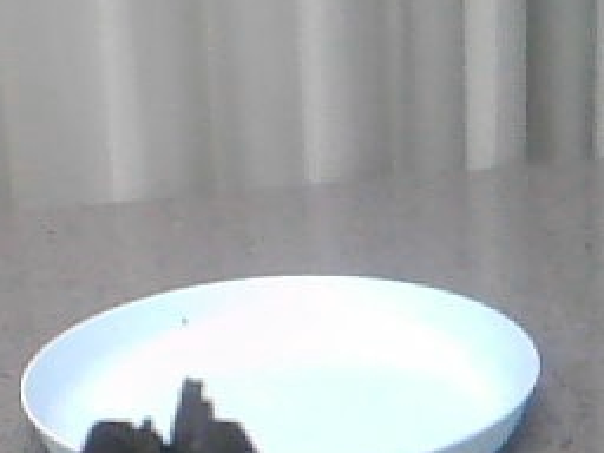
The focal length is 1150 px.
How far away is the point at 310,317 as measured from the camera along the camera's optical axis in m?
0.501

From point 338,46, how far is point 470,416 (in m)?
0.384

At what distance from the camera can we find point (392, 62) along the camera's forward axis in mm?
774

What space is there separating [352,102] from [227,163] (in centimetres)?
9.2

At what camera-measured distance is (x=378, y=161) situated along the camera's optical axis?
30.96 inches

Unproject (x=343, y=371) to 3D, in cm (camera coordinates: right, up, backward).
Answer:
(1.6, -5.7, -45.9)

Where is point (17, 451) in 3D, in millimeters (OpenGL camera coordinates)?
(-101, -81, -404)

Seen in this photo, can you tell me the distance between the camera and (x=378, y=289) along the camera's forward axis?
496 millimetres

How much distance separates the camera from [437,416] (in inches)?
16.38

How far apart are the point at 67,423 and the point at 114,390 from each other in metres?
0.038

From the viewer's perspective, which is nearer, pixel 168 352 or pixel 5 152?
pixel 168 352

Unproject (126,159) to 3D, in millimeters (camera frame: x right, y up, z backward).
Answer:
(-115, 44, -754)

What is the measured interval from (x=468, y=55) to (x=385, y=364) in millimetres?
356

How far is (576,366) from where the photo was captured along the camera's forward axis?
456 millimetres

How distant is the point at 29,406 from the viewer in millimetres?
388

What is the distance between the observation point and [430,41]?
767mm

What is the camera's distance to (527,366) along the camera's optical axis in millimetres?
409

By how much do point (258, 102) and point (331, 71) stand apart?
53 mm

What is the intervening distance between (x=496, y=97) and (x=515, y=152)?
0.041 m
